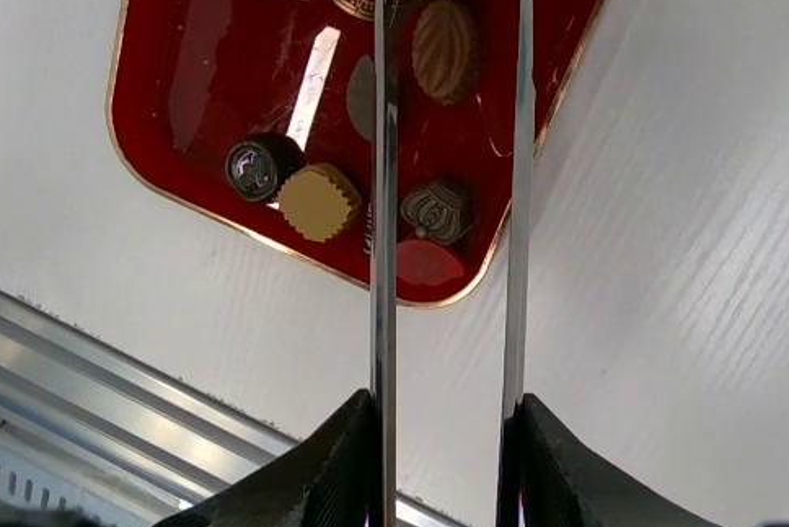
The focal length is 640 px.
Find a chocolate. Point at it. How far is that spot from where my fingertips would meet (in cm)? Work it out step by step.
Where the fingertips would meet: at (445, 404), depth: about 14.9 cm
Chocolate: at (445, 49), depth: about 22.3 cm
Ahead = object depth - fingertip depth = 22.3 - 14.9 = 7.4 cm
Right of the fingertips: about -0.1 cm
Down from the fingertips: about -11.5 cm
Distance = sqrt(ahead^2 + right^2 + down^2) = sqrt(7.4^2 + (-0.1)^2 + (-11.5)^2) = 13.7 cm
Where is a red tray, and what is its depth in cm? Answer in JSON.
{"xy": [214, 49], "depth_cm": 25.4}
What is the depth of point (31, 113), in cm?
28.3
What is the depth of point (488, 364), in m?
0.278
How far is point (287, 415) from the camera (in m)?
0.308
